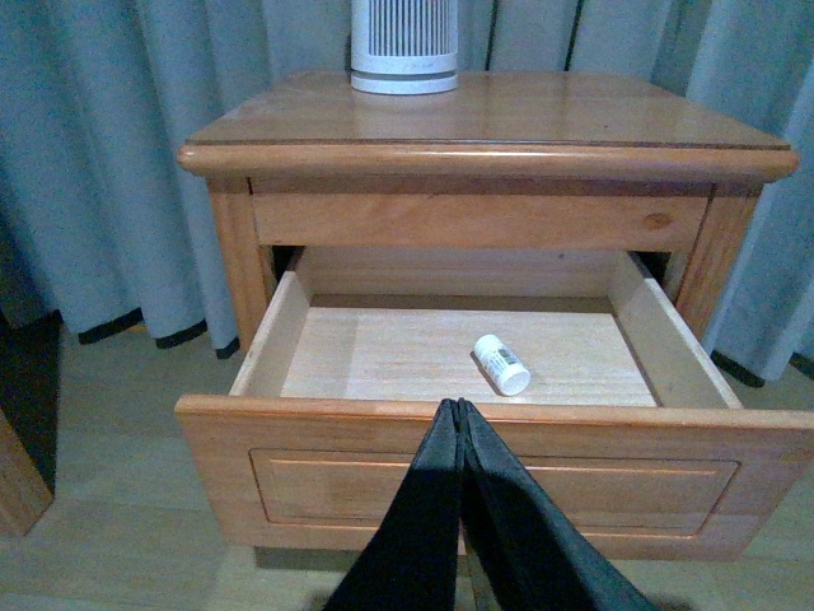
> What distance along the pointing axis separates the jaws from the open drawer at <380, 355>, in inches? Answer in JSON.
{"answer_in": 12.7}
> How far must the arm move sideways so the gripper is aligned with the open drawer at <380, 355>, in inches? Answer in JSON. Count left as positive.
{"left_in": 1.3}
